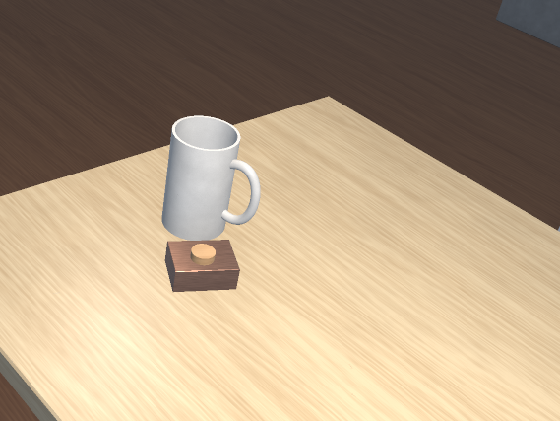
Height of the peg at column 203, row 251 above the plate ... 0.008 m
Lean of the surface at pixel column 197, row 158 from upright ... 0°
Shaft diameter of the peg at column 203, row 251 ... 0.024 m
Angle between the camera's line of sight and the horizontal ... 34°
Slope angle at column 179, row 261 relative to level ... 1°
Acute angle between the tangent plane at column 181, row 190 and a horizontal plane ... 90°
